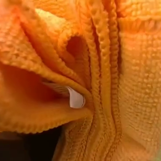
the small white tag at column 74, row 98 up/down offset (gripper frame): 2cm up
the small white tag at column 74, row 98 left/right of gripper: Left
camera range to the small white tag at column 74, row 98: 7cm
